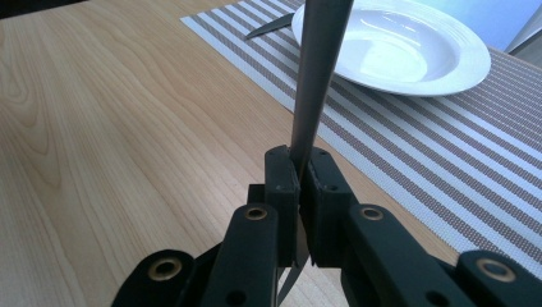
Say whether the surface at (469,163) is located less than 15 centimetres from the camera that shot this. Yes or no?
No
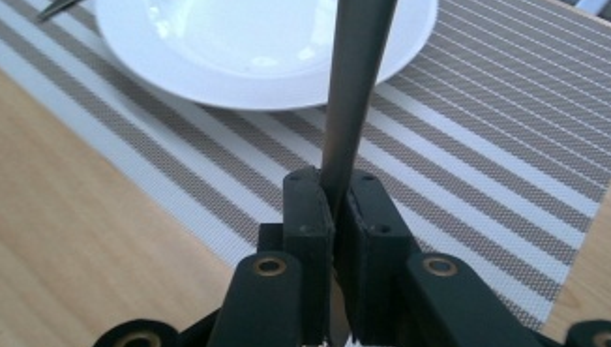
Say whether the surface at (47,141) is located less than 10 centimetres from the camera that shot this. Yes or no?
No
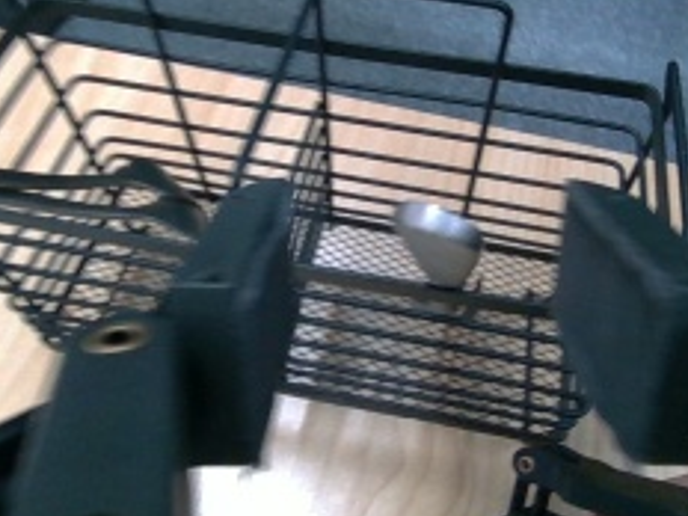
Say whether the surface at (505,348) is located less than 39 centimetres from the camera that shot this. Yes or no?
Yes
